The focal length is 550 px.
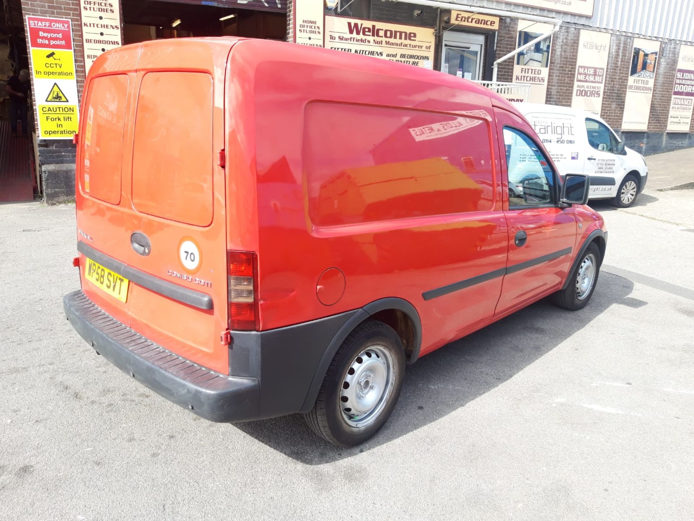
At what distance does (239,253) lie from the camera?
7.63ft

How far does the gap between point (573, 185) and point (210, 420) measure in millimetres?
3305

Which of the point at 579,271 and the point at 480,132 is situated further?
the point at 579,271

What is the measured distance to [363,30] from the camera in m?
11.3

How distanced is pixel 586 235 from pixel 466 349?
1618 millimetres

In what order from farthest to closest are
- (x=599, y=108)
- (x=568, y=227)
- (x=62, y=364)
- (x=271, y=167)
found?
(x=599, y=108) → (x=568, y=227) → (x=62, y=364) → (x=271, y=167)

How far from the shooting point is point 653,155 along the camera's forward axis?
1673 centimetres

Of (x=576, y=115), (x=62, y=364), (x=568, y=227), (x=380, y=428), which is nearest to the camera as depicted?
(x=380, y=428)

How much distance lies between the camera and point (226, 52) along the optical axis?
7.47 feet

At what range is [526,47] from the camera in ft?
42.7

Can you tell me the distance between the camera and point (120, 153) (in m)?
2.83

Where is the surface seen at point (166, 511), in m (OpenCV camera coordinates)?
(-0.81, 1.13, 2.45)

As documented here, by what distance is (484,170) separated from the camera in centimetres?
351

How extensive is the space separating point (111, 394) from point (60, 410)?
0.29 metres

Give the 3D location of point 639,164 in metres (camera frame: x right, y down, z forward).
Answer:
(5.97, -1.96, 11.12)

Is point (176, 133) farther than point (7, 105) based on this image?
No

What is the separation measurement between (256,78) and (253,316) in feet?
3.29

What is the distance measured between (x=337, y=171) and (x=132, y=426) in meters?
1.87

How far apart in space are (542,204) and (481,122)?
3.47ft

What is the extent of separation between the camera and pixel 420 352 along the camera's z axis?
335 centimetres

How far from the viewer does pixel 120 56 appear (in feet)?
9.38

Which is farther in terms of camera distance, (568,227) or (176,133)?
(568,227)

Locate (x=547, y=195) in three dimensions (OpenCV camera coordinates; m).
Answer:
(1.57, -0.51, 4.28)
